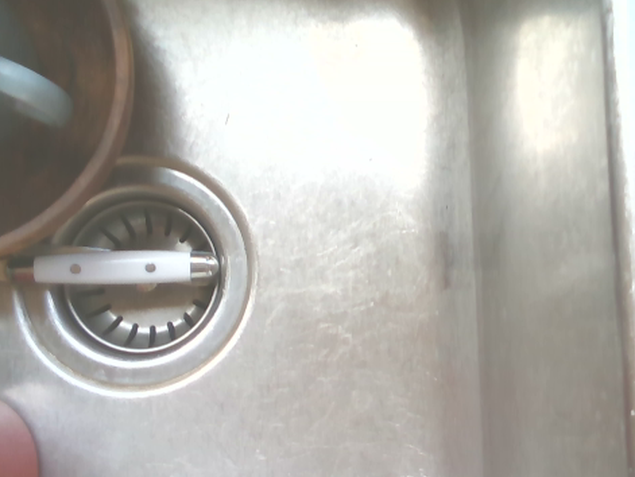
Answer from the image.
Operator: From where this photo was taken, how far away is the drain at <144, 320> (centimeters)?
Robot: 42.1 cm
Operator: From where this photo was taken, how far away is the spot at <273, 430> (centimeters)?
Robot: 40.6 cm
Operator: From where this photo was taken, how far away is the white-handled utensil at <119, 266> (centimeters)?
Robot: 40.8 cm
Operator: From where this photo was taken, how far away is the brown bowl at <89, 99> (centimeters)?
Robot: 39.9 cm
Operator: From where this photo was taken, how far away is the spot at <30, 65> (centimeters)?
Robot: 38.8 cm
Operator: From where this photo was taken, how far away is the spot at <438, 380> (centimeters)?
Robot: 40.5 cm
